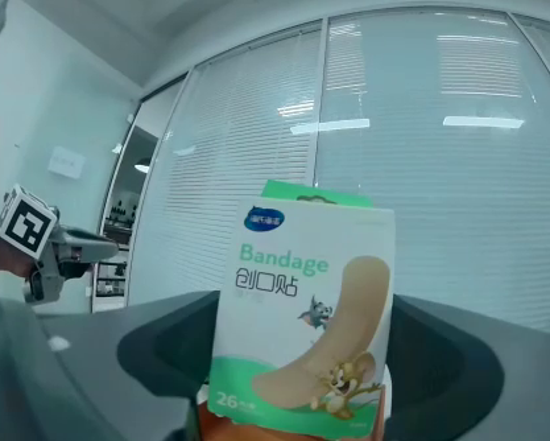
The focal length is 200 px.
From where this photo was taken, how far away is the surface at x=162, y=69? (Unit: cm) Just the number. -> 166.8
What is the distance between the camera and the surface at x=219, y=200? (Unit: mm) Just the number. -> 843
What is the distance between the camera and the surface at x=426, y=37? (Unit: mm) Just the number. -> 498
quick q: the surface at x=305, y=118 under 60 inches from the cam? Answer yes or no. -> Yes.
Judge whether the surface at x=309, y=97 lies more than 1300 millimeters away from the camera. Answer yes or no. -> No.
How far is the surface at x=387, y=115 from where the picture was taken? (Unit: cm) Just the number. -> 55.8
